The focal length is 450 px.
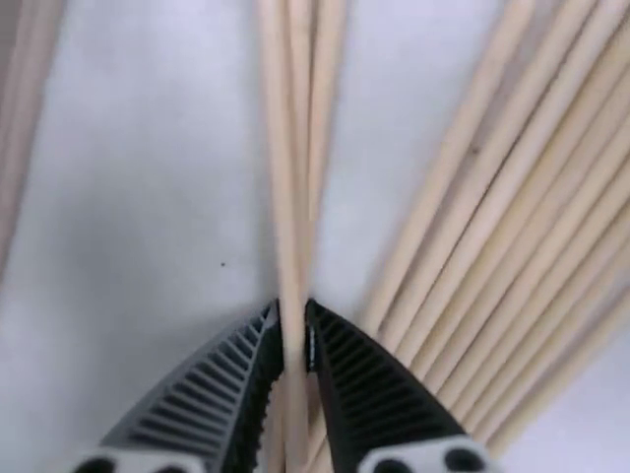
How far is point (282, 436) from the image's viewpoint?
13.8cm

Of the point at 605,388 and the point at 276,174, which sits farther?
the point at 605,388

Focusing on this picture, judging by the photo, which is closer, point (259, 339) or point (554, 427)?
point (259, 339)

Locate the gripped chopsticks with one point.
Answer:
(296, 147)

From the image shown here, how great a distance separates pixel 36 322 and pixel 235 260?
59 mm

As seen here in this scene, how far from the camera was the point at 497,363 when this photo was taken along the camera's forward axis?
0.13 m

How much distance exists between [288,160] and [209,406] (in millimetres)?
54

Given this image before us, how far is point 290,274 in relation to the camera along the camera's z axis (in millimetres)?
109

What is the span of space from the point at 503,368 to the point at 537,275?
0.107 feet

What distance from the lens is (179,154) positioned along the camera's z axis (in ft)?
0.34

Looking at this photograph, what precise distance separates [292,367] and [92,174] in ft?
0.23

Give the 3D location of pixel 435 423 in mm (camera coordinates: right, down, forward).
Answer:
(25, 37, 86)

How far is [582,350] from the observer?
12.6 cm

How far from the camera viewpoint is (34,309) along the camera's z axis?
0.399 ft

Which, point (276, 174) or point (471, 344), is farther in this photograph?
point (471, 344)

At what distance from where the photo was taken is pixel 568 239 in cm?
11.0

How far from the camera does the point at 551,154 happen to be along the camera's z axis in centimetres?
10.0

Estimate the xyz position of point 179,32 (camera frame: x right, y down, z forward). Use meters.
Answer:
(-0.025, -0.040, 0.091)
